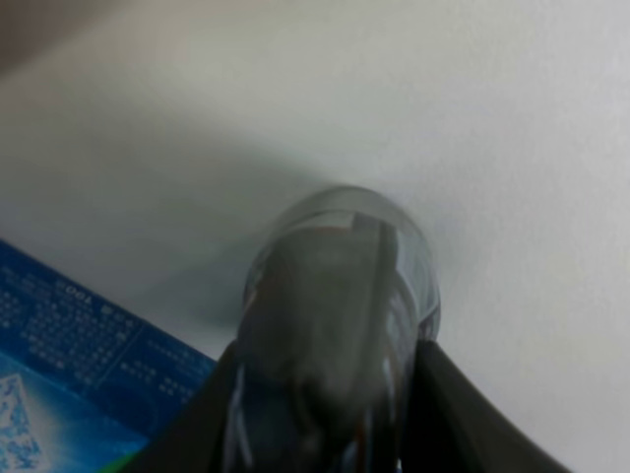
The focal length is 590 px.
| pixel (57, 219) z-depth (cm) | 17.2 |
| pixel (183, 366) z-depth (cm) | 17.3 |
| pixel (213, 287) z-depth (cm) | 17.5 |
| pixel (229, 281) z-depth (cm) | 17.3 |
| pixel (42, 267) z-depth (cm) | 17.5 |
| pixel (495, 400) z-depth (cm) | 17.9 |
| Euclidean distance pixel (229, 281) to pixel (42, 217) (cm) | 5.6 |
